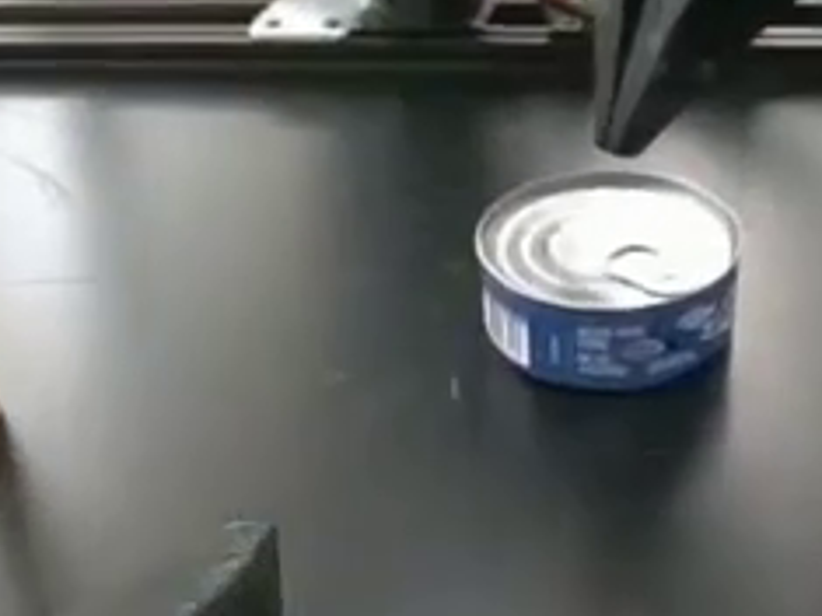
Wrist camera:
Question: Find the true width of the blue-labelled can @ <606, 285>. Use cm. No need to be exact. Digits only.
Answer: 8

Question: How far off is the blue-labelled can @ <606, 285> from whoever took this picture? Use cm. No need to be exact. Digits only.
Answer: 34

